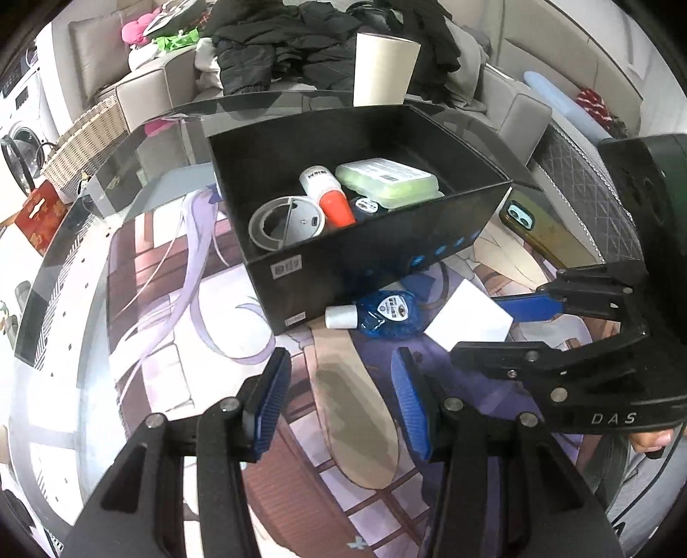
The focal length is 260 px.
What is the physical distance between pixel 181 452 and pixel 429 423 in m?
0.08

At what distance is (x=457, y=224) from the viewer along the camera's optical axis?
0.504 ft

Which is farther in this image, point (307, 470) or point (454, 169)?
point (454, 169)

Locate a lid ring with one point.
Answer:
(286, 223)

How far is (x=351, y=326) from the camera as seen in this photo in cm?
15.2

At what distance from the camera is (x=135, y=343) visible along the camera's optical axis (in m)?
0.14

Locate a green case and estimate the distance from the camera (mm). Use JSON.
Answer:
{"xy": [389, 183], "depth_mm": 166}

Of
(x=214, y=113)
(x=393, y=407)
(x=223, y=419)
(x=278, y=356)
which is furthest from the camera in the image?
(x=214, y=113)

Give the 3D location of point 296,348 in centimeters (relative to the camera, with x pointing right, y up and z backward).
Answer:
(-2.6, -3.7, -15.0)

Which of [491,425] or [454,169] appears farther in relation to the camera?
[454,169]

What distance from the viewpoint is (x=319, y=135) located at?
7.11 inches

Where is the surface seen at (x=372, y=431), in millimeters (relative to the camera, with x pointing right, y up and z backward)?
(17, -80, -128)

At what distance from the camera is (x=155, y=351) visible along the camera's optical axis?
136mm

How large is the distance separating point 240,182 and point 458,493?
0.695ft

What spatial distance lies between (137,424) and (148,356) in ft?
0.15

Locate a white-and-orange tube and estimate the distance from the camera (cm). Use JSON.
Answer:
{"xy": [329, 193], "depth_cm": 17.2}

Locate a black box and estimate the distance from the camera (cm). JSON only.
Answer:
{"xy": [387, 241], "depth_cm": 12.7}

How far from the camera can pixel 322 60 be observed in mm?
562

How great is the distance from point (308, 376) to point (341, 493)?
7.1 cm

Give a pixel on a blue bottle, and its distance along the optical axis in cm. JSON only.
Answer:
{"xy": [378, 316], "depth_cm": 15.5}

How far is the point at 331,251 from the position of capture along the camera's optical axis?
0.11m

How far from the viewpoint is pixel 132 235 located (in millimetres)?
182
